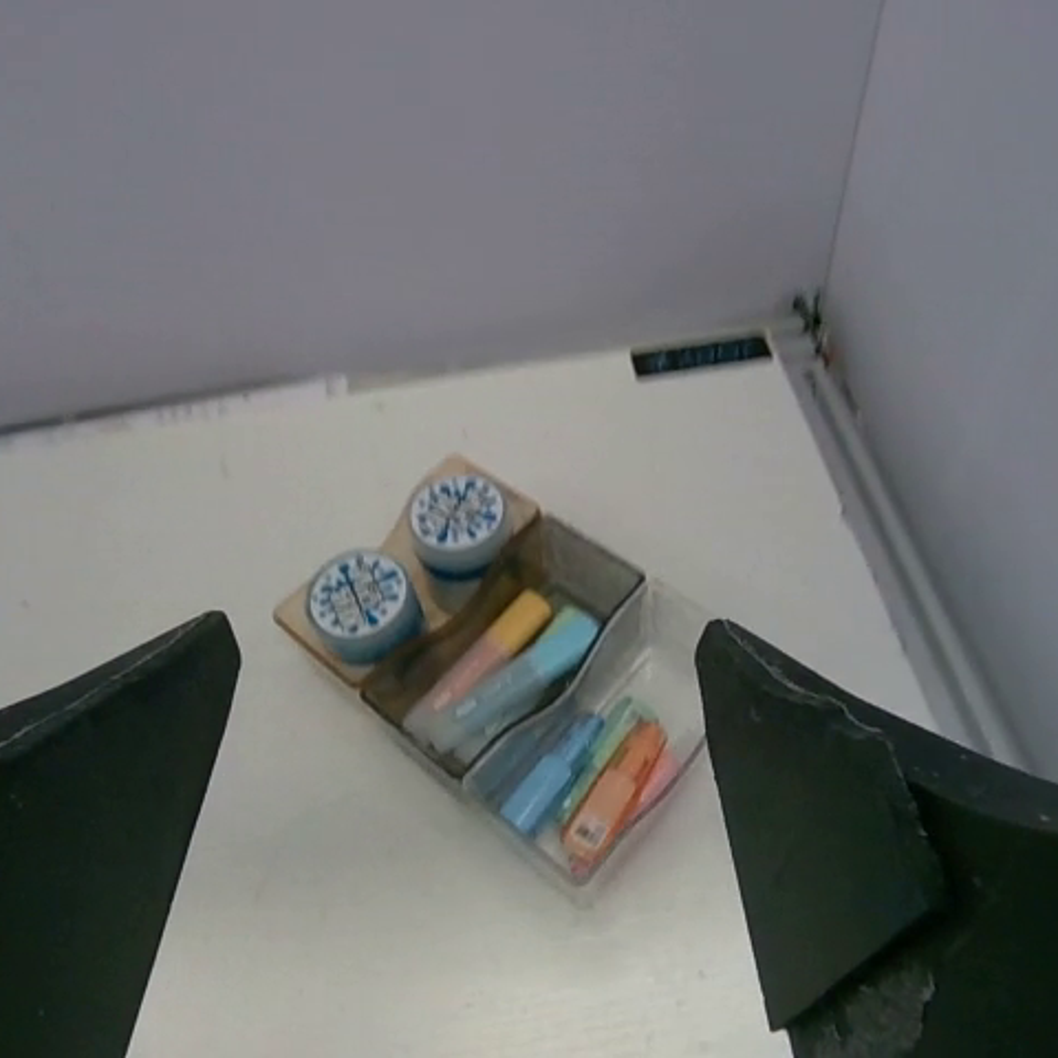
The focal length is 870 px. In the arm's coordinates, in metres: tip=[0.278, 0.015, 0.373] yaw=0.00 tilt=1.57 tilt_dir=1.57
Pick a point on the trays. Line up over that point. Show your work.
Trays: at (591, 569)
Spot straight below the gripper: (590, 1029)
Error right in the picture ≈ 0.017 m
Error up in the picture ≈ 0.241 m
Picture right, in the arm's axes = (cos(yaw), sin(yaw)) = (cos(0.00), sin(0.00)) = (1.000, 0.000)
Picture up, in the arm's axes = (-sin(yaw), cos(yaw)) = (0.000, 1.000)
Move = error right * picture right + error up * picture up = 0.017 * (1.000, 0.000) + 0.241 * (0.000, 1.000) = (0.017, 0.241) m
New position = tip + move = (0.278, 0.015) + (0.017, 0.241) = (0.295, 0.256) m
Distance to move = sqrt(0.017^2 + 0.241^2) = 0.242 m
Lined up before moving (within 0.02 m)? 0.242 >= 0.02, so no
